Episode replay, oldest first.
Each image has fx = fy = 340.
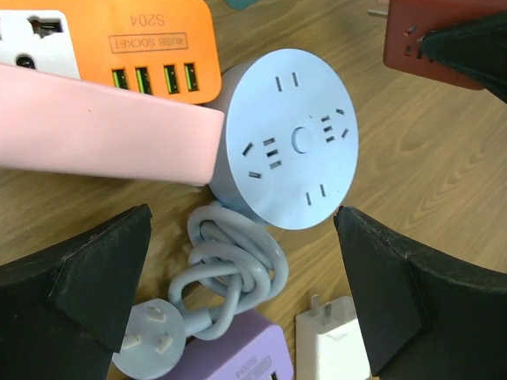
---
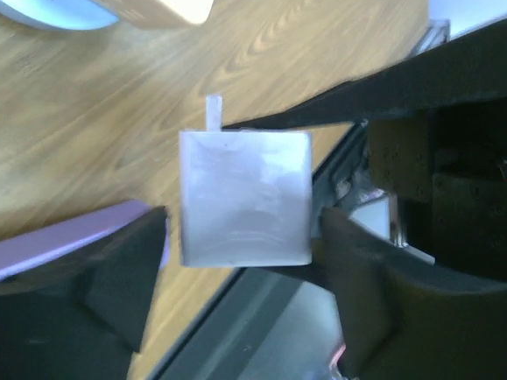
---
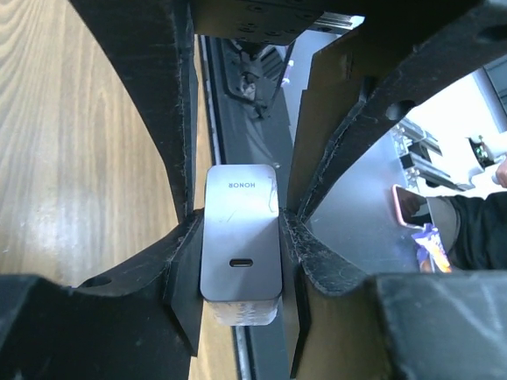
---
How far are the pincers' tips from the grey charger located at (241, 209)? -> Roughly 1.6 cm
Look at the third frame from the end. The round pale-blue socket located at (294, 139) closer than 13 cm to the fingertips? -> Yes
